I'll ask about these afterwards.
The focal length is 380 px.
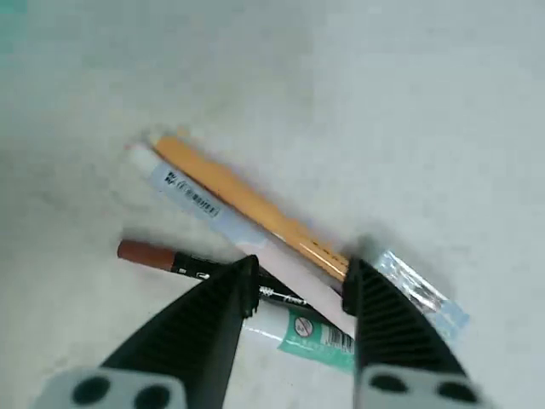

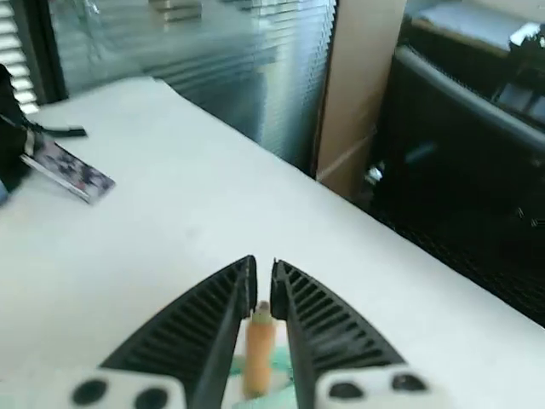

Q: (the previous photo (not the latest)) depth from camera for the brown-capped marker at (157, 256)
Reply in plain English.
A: In camera coordinates, the brown-capped marker at (157, 256) has a depth of 0.180 m.
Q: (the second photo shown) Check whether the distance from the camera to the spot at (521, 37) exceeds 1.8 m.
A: No.
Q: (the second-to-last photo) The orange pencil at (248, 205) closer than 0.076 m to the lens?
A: No.
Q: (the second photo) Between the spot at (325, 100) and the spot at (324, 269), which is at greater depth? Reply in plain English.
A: Between the spot at (325, 100) and the spot at (324, 269), the more distant from the lens is the spot at (325, 100).
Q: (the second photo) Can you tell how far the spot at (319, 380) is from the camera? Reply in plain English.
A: The spot at (319, 380) is at a depth of 0.079 m.
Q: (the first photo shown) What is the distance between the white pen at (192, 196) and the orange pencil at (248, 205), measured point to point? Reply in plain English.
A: The direct distance between the white pen at (192, 196) and the orange pencil at (248, 205) works out to 0.027 m.
